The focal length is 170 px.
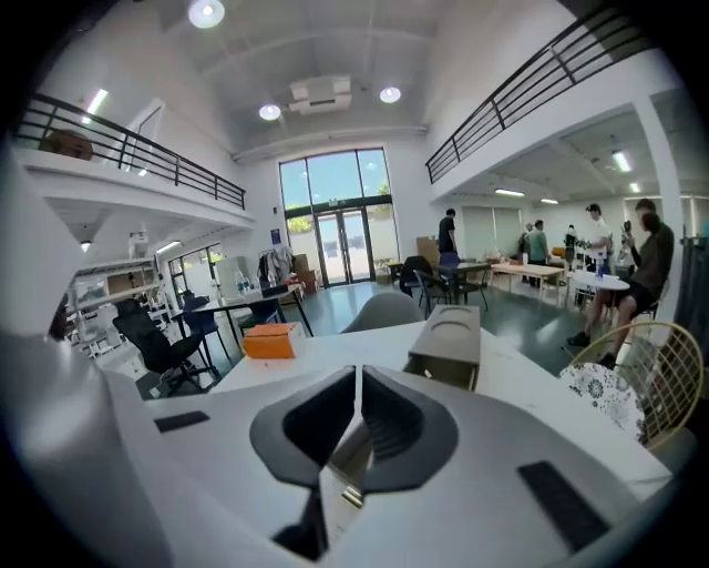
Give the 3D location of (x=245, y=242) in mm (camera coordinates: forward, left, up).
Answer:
(4499, 3518, 1317)

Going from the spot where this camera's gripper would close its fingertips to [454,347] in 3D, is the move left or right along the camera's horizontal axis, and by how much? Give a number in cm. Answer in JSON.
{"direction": "right", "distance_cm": 17.2}

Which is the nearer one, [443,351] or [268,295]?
[443,351]

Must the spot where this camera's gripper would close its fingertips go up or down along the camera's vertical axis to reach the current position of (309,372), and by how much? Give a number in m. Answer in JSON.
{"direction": "down", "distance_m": 0.145}

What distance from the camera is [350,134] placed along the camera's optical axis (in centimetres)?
379.9

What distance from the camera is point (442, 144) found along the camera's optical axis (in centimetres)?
333.6

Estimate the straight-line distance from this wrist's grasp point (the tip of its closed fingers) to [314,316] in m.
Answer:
2.912

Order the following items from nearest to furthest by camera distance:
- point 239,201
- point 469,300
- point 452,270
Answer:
point 452,270 < point 469,300 < point 239,201

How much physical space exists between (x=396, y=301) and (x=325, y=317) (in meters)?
2.210

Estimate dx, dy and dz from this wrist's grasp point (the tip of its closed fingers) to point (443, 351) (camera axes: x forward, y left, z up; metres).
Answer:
(0.150, -0.150, -0.059)

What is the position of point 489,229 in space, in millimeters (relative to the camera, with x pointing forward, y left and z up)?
(4507, -4213, 1824)

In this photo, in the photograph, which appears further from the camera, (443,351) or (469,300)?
(469,300)

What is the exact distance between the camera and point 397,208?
450.7 centimetres

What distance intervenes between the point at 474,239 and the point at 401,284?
381.1cm

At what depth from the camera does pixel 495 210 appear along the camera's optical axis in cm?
426.7

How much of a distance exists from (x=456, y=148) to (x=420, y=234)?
244.8cm

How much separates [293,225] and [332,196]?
1471 millimetres

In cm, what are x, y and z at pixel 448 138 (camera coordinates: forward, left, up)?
(305.5, -218.8, 363.4)

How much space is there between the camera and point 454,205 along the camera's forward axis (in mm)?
4477

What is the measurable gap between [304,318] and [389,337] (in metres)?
1.724

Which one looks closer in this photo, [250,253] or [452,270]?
[452,270]

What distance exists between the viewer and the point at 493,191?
362.6cm

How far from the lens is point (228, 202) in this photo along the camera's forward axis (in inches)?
141.41

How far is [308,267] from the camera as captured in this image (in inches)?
188.81

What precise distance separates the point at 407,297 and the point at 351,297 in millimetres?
3051

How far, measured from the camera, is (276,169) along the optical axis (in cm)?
413.9

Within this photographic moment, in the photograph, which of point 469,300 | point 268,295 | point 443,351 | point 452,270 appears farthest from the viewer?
point 469,300
